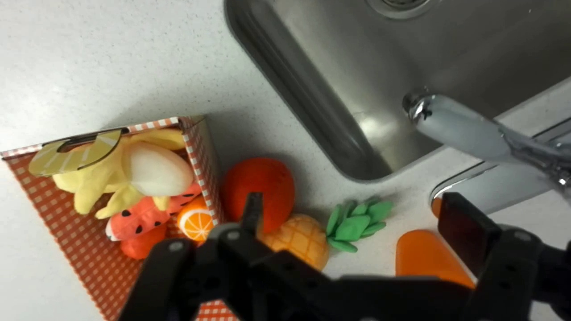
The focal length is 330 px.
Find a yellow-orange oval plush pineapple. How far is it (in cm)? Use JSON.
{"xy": [298, 237], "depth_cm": 34.8}
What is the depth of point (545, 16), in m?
0.415
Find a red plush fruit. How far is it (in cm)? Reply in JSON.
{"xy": [260, 174], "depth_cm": 32.4}
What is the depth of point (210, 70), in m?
0.340
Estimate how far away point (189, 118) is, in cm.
28.9
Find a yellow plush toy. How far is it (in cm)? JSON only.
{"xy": [141, 170], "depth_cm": 29.6}
